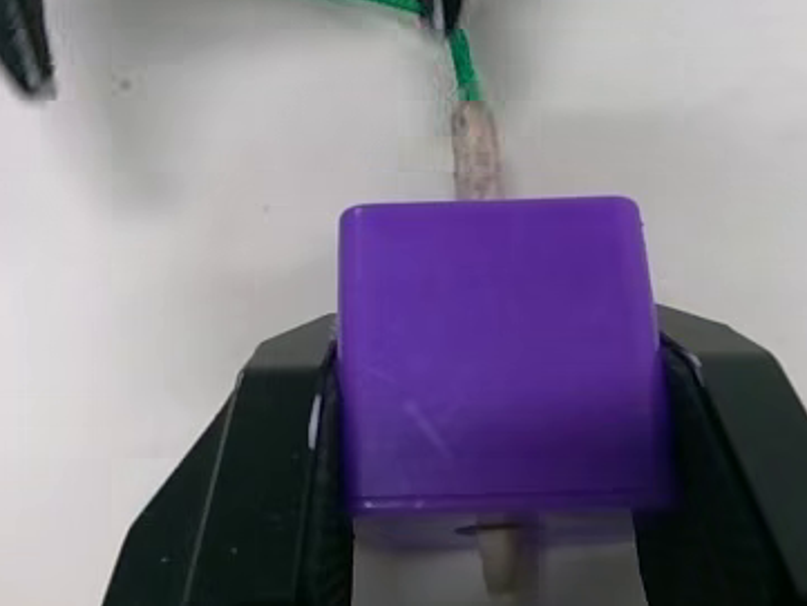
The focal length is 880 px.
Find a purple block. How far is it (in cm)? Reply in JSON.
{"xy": [499, 356], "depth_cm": 7.5}
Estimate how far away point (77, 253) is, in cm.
11.0
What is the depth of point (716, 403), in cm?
6.9
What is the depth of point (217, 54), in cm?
12.0
